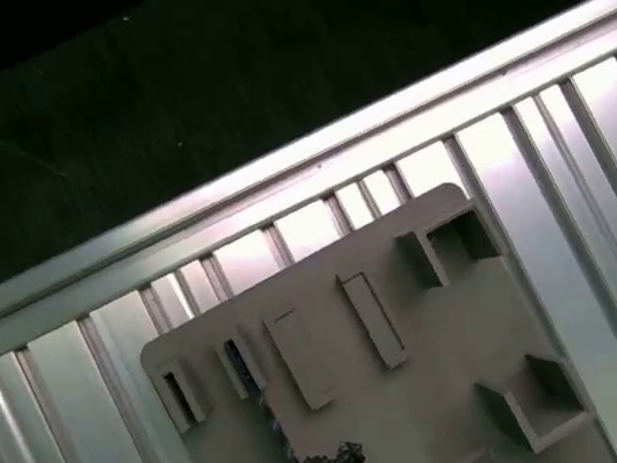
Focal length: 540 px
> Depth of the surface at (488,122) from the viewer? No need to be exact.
0.32 meters.
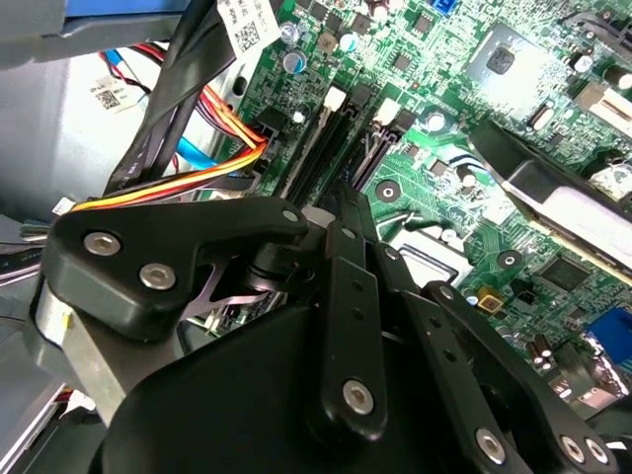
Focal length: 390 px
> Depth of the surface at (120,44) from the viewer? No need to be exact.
0.10 meters.
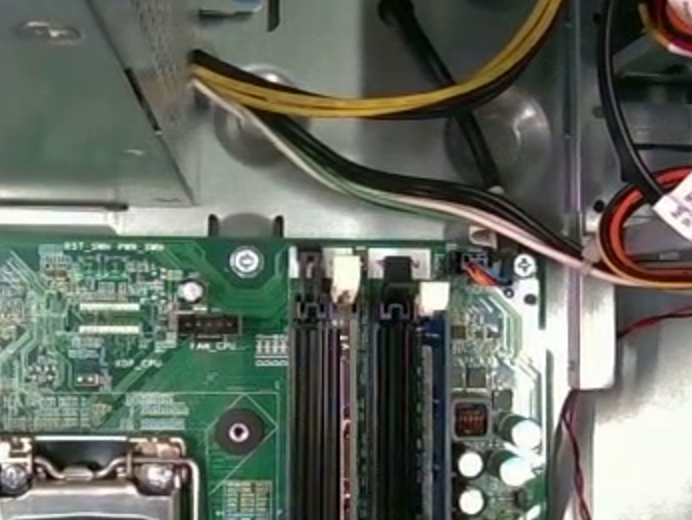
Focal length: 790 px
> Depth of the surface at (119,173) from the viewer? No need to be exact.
0.16 meters.
